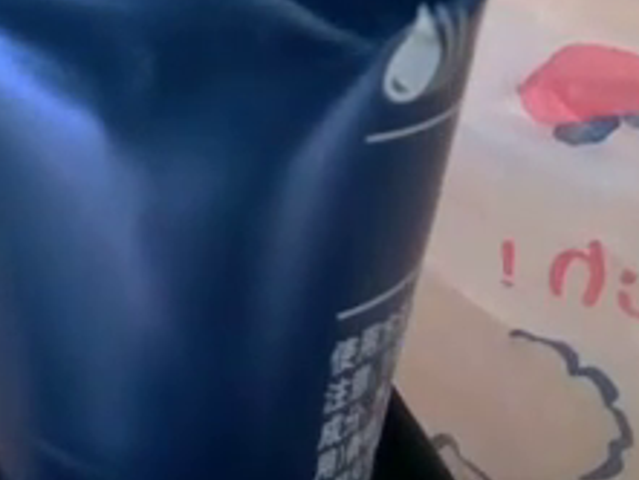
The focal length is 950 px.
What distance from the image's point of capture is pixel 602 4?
0.596 feet

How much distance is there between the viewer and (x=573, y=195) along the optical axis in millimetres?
203

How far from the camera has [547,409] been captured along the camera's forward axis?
0.20 metres

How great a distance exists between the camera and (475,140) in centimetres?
20.6

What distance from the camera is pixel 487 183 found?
0.21 metres

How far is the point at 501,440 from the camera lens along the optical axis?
7.78 inches
